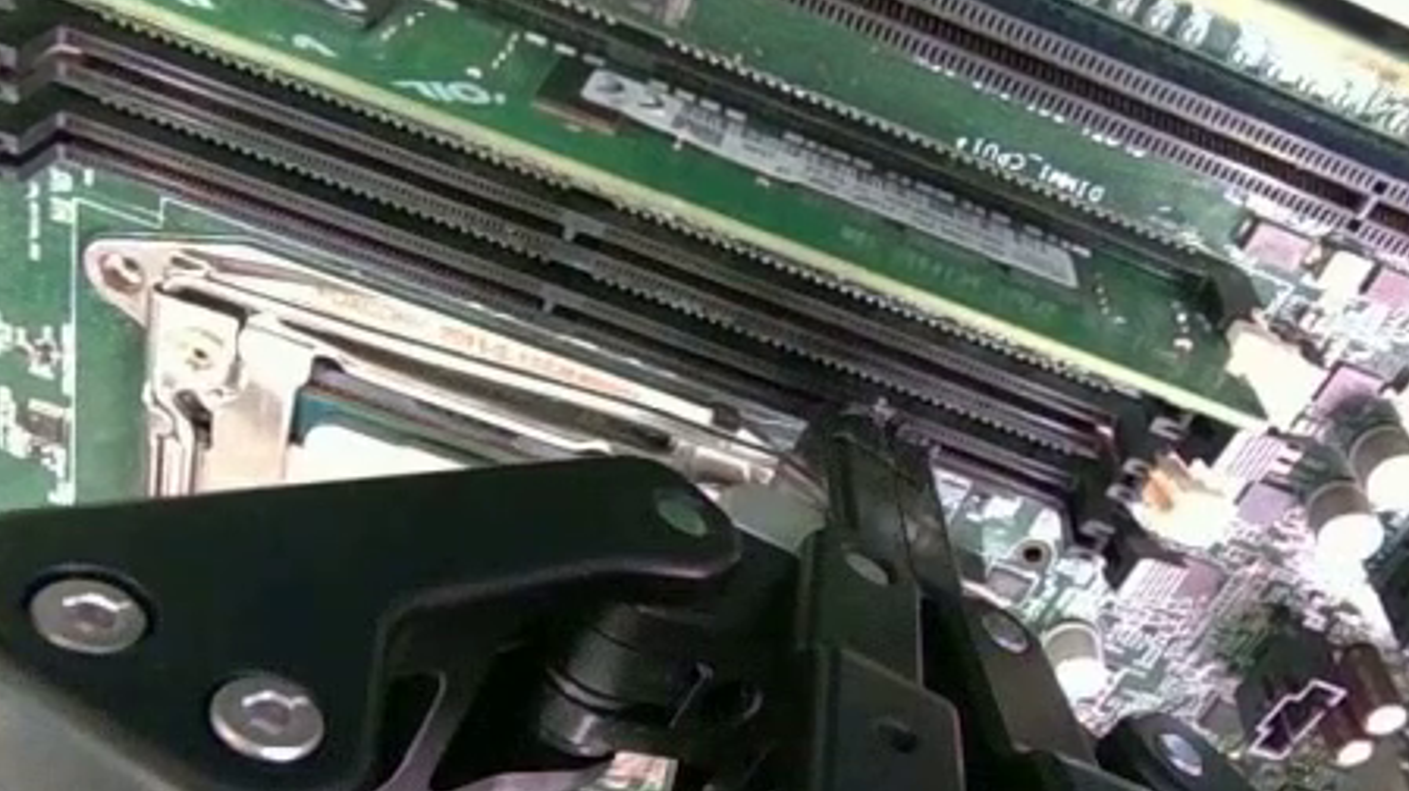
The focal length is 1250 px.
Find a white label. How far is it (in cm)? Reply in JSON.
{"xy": [798, 164], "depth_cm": 12.5}
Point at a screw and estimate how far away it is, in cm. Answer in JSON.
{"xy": [92, 619], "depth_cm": 7.4}
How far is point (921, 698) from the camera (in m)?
0.100
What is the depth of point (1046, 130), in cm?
13.8
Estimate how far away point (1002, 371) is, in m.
0.152
